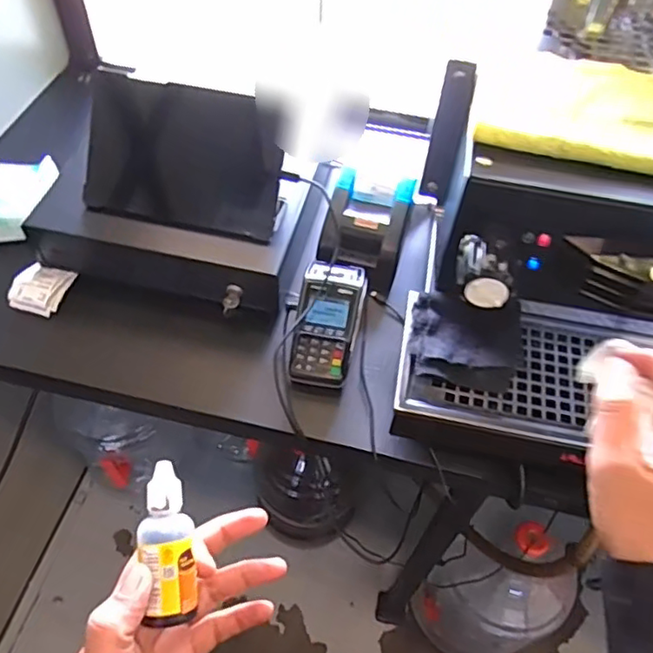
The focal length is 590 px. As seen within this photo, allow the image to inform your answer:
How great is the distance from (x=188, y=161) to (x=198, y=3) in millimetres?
445

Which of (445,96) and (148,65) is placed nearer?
(445,96)

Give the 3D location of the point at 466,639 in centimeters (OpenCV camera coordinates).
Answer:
(31.2, 69.7, 132.2)

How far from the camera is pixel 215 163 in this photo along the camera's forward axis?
1.60 metres

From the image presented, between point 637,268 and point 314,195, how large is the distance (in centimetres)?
49.5

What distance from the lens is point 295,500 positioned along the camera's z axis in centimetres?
132.6

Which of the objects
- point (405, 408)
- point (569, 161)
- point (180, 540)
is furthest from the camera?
point (405, 408)

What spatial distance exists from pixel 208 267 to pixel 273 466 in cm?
64.0

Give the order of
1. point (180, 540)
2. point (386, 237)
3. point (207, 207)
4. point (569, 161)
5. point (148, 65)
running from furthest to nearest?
point (207, 207), point (148, 65), point (386, 237), point (569, 161), point (180, 540)

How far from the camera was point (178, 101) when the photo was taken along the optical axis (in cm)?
150.6

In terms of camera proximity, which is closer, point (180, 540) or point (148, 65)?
point (180, 540)

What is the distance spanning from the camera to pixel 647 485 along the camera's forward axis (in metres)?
0.32

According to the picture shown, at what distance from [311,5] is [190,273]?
2.708 ft

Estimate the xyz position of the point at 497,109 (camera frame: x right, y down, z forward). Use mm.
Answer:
(131, -165, 453)

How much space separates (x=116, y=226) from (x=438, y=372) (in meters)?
0.47

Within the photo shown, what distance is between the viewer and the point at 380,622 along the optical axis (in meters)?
1.44

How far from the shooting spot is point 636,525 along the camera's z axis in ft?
1.05

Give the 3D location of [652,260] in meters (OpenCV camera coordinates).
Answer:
(0.233, -0.047, 0.424)

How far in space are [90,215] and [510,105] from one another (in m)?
0.56

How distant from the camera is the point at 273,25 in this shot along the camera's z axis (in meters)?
1.31

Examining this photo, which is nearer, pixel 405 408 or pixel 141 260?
pixel 405 408

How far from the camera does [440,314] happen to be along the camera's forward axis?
0.67m

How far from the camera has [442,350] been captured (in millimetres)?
646
